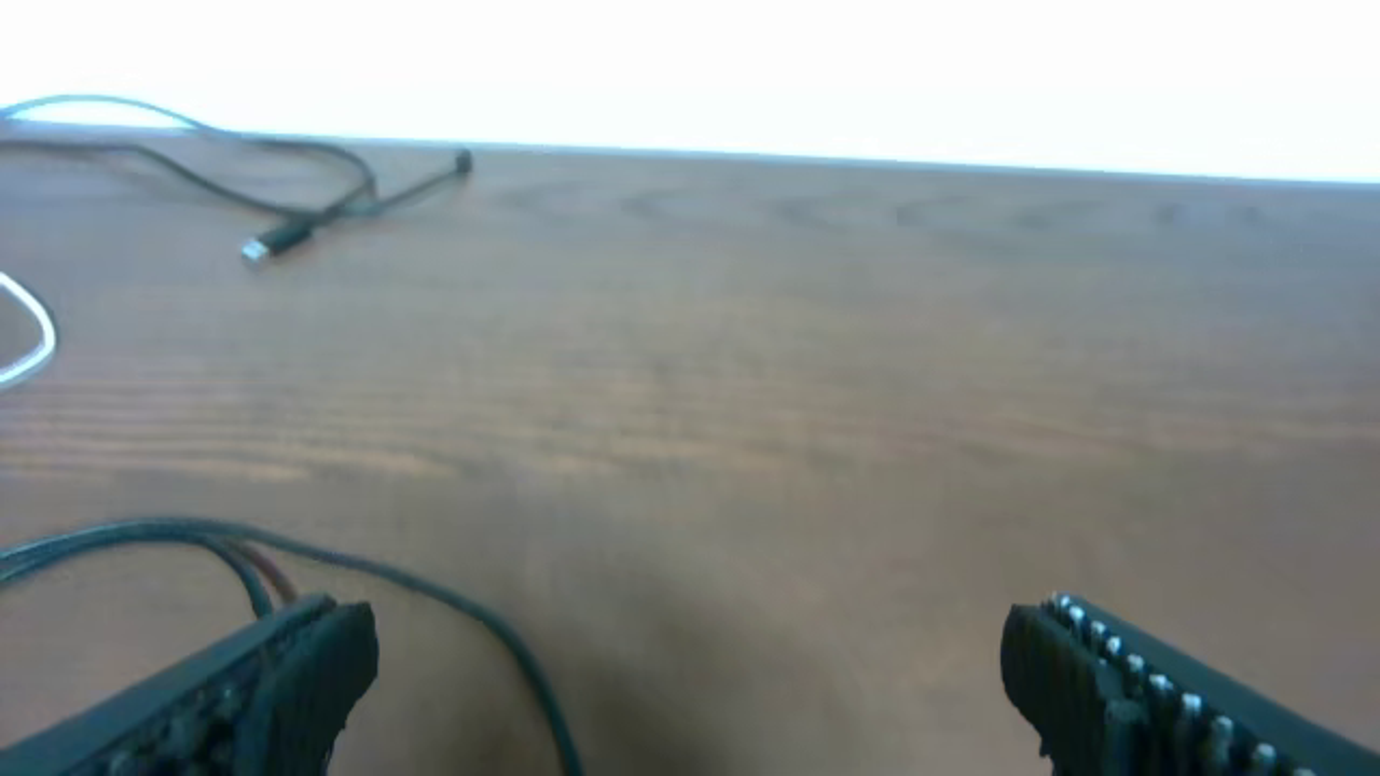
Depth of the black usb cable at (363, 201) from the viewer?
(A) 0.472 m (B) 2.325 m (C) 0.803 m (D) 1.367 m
A
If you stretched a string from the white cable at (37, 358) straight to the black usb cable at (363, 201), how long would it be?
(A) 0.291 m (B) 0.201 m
B
